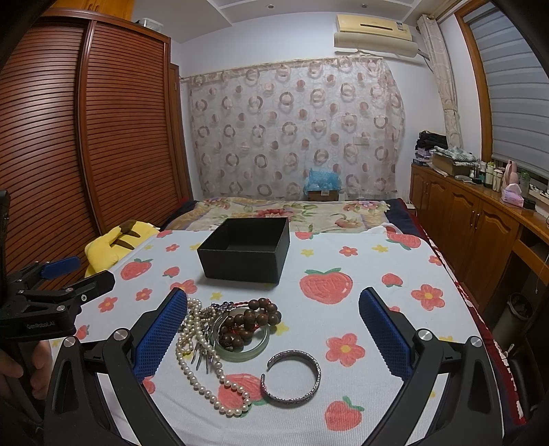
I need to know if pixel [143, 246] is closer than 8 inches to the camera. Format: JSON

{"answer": false}

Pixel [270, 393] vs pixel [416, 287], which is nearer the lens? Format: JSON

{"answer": "pixel [270, 393]"}

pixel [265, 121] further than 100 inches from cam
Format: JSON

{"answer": false}

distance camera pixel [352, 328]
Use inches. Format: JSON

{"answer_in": 8.8}

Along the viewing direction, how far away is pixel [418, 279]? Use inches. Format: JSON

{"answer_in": 10.8}

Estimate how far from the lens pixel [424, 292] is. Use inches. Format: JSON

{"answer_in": 9.7}

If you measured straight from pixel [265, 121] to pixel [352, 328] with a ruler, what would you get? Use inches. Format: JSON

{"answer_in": 84.6}

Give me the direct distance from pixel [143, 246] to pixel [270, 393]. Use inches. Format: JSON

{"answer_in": 18.7}

